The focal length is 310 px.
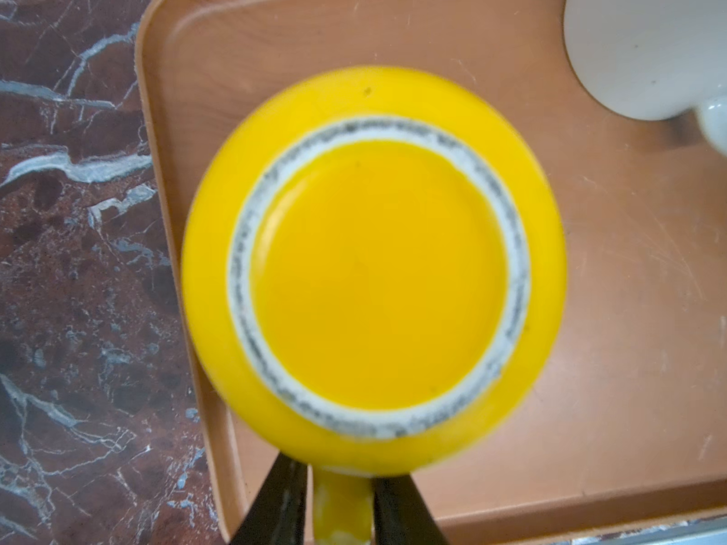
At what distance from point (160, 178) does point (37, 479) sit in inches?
6.49

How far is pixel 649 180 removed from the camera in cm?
16.2

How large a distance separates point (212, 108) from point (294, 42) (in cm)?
5.0

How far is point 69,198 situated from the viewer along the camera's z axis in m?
0.143

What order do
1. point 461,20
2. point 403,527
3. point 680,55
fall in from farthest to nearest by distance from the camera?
point 461,20 → point 680,55 → point 403,527

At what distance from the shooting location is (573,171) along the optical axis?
0.159m

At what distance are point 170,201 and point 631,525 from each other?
264mm

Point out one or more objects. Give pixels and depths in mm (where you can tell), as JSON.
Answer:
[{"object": "yellow mug", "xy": [375, 274]}, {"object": "brown tray", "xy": [611, 330], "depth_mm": 164}]

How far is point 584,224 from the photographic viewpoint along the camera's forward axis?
0.526 feet

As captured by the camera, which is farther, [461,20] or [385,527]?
[461,20]

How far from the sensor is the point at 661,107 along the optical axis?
0.478 ft

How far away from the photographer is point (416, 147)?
0.060 meters

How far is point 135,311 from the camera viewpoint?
148 millimetres

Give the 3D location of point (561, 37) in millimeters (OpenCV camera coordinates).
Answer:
(94, -106, 155)

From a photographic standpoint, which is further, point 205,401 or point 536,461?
point 536,461

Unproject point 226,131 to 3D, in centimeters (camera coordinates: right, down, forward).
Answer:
(-6.8, -6.4, 14.4)

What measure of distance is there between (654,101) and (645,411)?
5.44 inches

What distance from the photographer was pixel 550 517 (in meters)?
0.163
